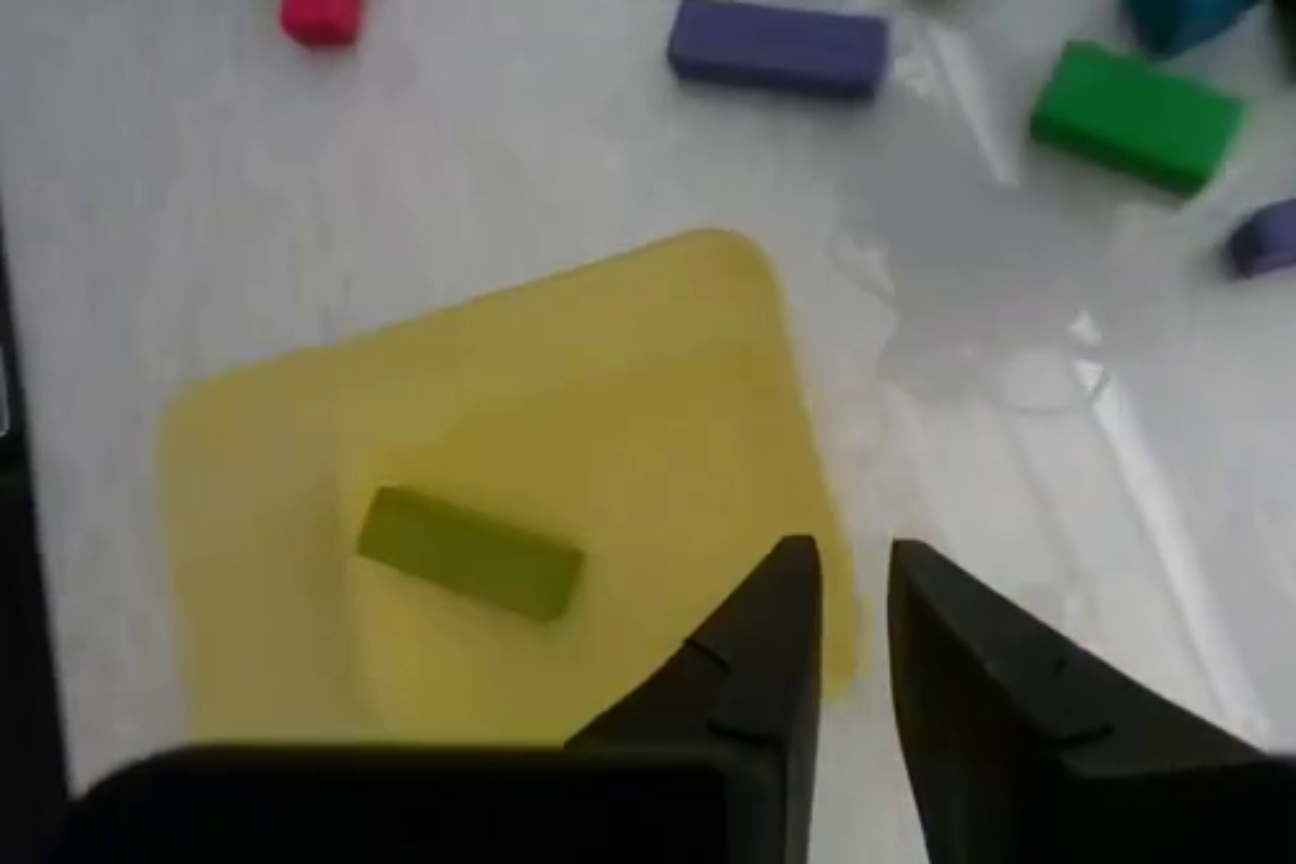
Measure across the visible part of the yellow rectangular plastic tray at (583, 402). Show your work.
Actual size ≈ 20.6 cm
Edges: (174, 580), (812, 448)
Size in pixels = sqrt((812 - 174)^2 + (580 - 448)^2) = 652 px
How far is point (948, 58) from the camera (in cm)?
29.4
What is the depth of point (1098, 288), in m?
0.276
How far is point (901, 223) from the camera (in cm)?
28.8
